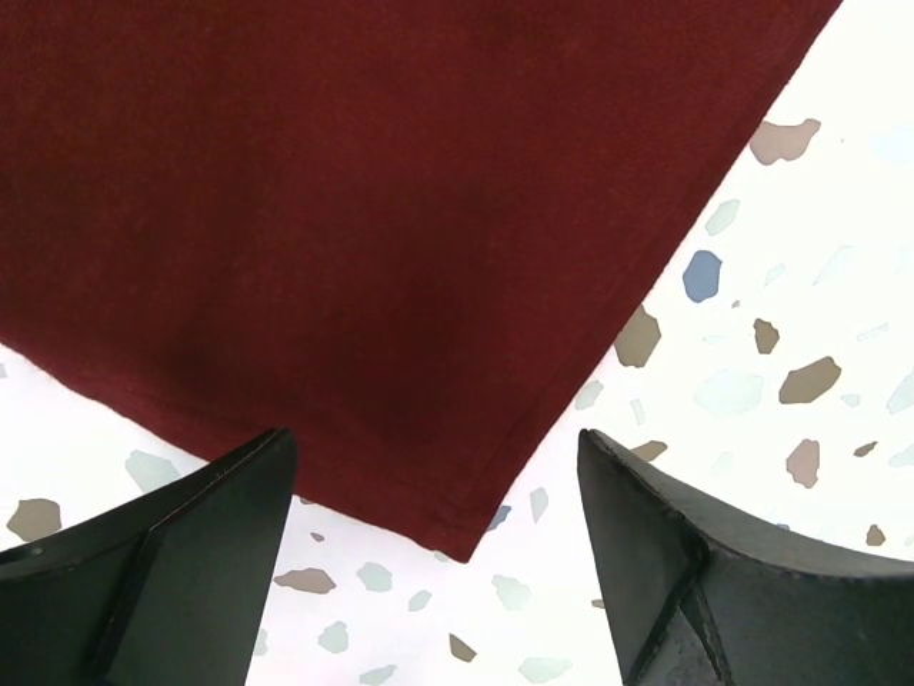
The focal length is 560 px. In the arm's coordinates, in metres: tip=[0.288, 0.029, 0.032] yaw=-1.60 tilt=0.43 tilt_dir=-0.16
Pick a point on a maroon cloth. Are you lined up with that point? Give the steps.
Maroon cloth: at (366, 225)
Where the gripper would land: (434, 397)
Gap right in the image ≈ -0.017 m
Gap up in the image ≈ 0.053 m
Image right, in the arm's axes = (cos(yaw), sin(yaw)) = (cos(-1.60), sin(-1.60)) = (-0.029, -1.000)
Image up, in the arm's axes = (-sin(yaw), cos(yaw)) = (1.000, -0.029)
Move = gap right × image right + gap up × image up = -0.017 × (-0.029, -1.000) + 0.053 × (1.000, -0.029) = (0.053, 0.015) m
Target = tip + move = (0.288, 0.029) + (0.053, 0.015) = (0.341, 0.044) m
Length of the move = √(0.053² + 0.015²) = 0.055 m
Lined up (within 0.02 m)? 0.055 ≥ 0.02, so no
